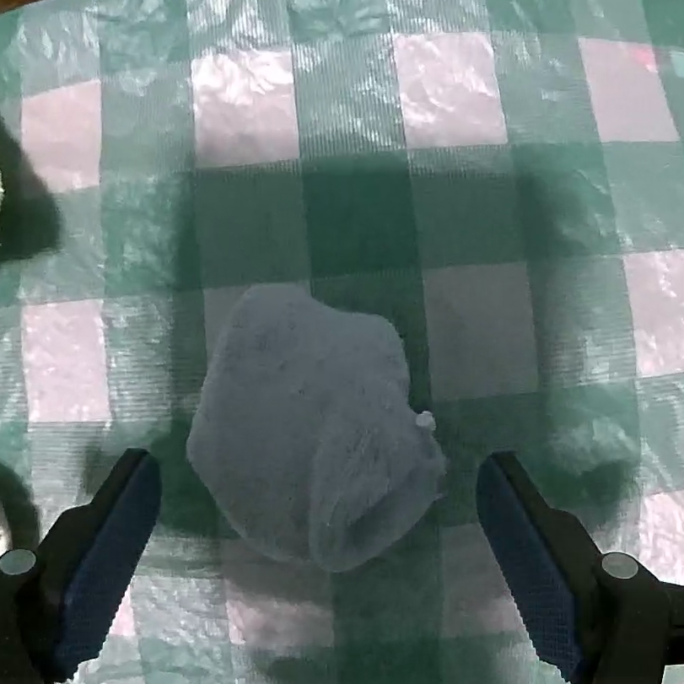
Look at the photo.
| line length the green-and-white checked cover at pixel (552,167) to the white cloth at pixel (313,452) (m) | 0.101 |
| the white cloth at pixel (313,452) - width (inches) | 2.2 |
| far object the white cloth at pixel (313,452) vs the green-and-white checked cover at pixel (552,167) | green-and-white checked cover |
